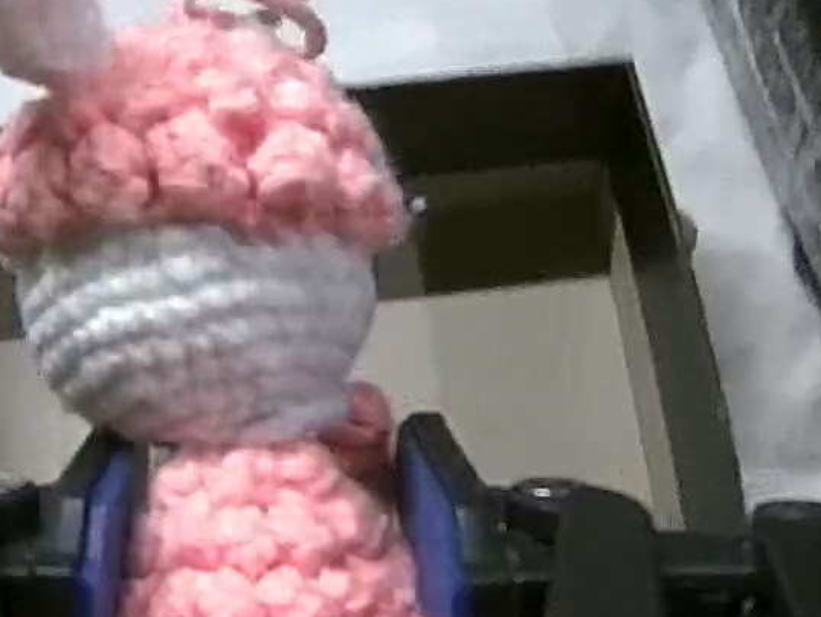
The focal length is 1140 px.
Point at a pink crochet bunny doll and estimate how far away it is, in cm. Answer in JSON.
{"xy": [193, 203], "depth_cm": 11.7}
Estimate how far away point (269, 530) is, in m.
0.111
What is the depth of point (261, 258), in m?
0.120
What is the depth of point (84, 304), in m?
0.120
